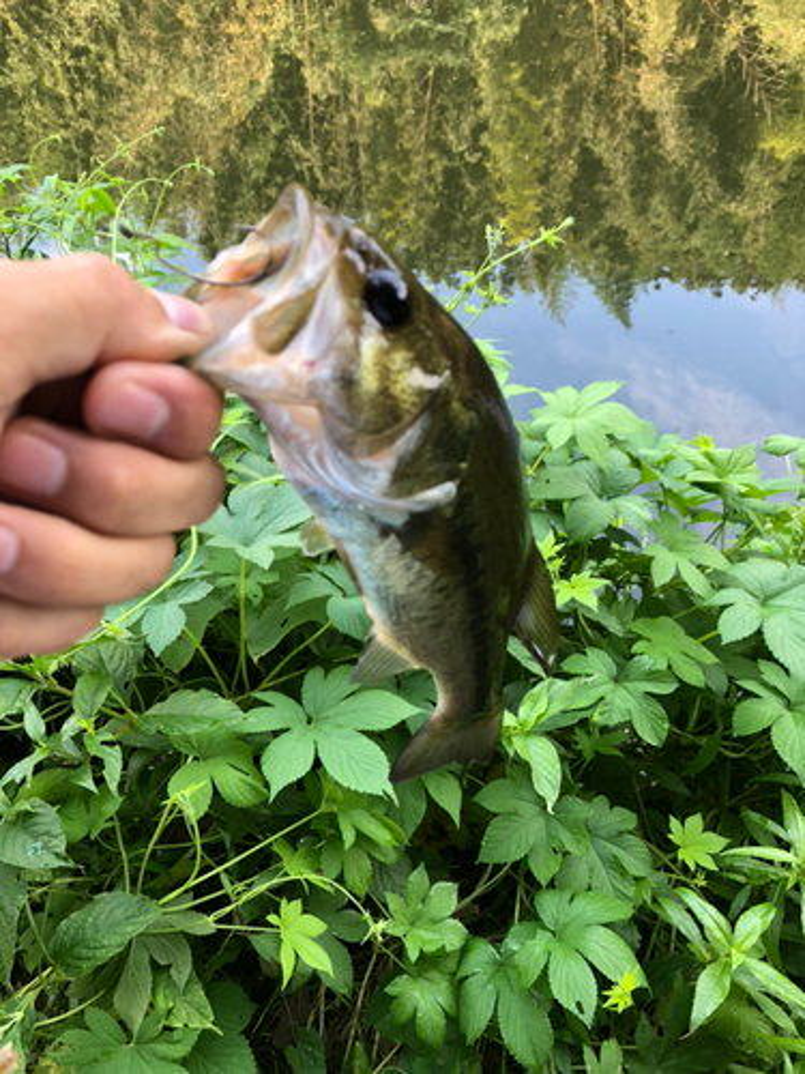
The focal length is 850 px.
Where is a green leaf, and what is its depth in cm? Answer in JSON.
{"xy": [621, 692], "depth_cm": 44.2}
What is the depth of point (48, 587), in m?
0.250
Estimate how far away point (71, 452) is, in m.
0.243
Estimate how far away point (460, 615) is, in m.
0.298
